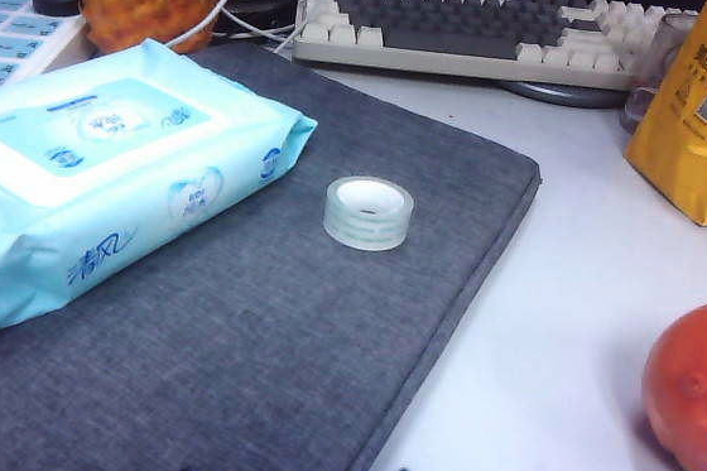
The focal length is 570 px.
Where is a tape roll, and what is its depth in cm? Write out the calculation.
Position in the image: (369, 208)
Edges: (326, 208), (410, 219)
Apparent size = √((410 - 326)² + (219 - 208)²) = 85 px
True size ≈ 4.4 cm
Distance = focal length · true size / apparent size = 570 · 4.4 / 85 = 29.5 cm
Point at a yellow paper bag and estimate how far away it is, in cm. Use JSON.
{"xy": [686, 145], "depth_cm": 38.8}
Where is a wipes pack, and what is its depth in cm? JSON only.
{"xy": [80, 167], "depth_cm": 24.8}
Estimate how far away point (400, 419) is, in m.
0.247
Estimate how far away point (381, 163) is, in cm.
36.0
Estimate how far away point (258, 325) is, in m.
0.246
